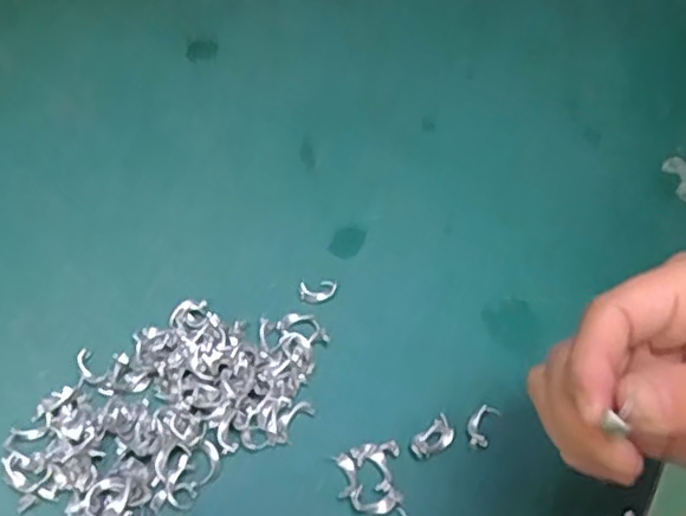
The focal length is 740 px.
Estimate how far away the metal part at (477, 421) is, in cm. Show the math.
Edges: (488, 405), (472, 446)
Real size ≈ 1.9 cm
Apparent size = √((488 − 472)² + (446 − 405)²) = 44 px
Depth = focal length × real size ÷ apparent size = 740 × 1.9 ÷ 44 = 32.0 cm
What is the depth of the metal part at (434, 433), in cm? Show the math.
Edges: (413, 456), (450, 424)
Real size ≈ 2.1 cm
Apparent size = √((450 − 413)² + (456 − 424)²) = 49 px
Depth = focal length × real size ÷ apparent size = 740 × 2.1 ÷ 49 = 31.7 cm
